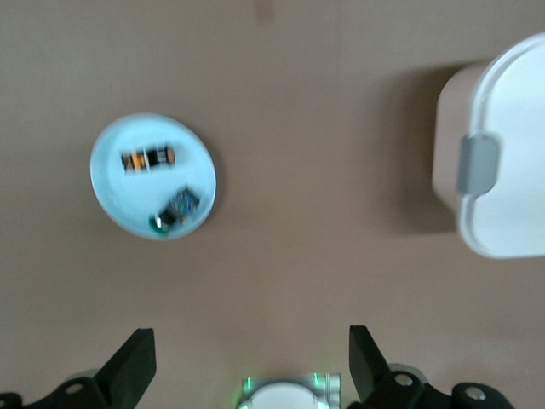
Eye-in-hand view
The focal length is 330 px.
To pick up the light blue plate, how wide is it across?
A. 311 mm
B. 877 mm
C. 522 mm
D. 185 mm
D.
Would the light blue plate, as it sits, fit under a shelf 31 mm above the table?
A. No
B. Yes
B.
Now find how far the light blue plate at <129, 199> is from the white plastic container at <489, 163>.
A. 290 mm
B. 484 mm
B.
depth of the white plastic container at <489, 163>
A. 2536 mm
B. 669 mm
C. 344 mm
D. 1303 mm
C.
